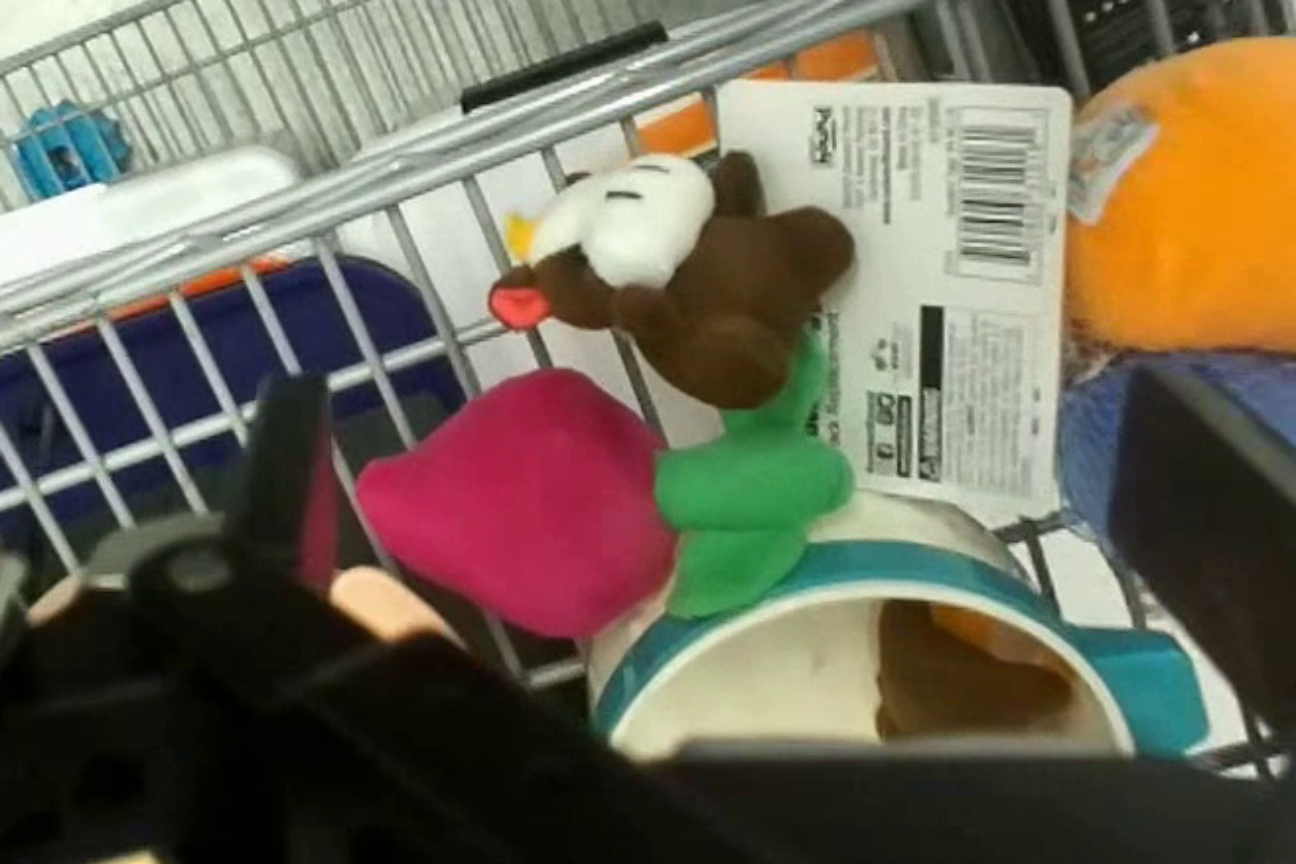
**Question:** What would you say the width of the pink toy located at 515,513 is in inches? Digits only.
**Answer:** 2.5

